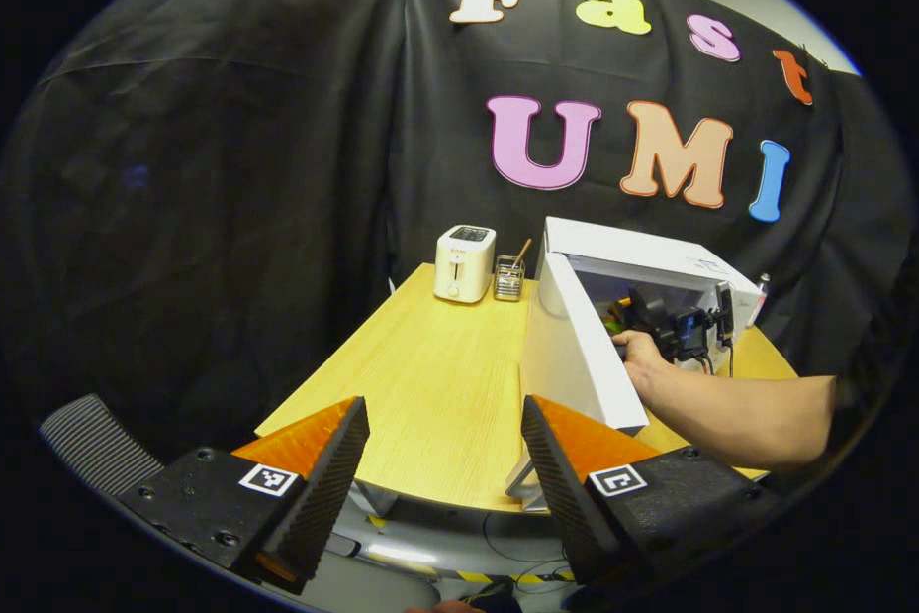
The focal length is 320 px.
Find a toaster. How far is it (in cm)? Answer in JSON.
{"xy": [463, 262], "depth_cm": 68.0}
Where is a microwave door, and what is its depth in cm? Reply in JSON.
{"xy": [577, 347], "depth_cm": 24.2}
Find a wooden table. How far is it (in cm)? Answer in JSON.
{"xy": [418, 386], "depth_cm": 45.5}
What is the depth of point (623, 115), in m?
0.67
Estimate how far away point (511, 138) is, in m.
0.79
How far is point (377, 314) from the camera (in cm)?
65.0
